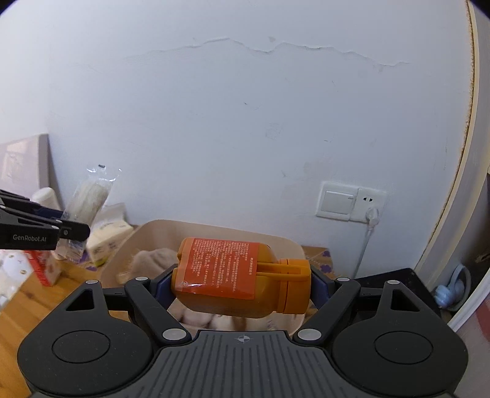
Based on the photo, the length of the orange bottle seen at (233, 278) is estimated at 6.8 cm.
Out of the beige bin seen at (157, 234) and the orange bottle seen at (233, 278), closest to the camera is the orange bottle.
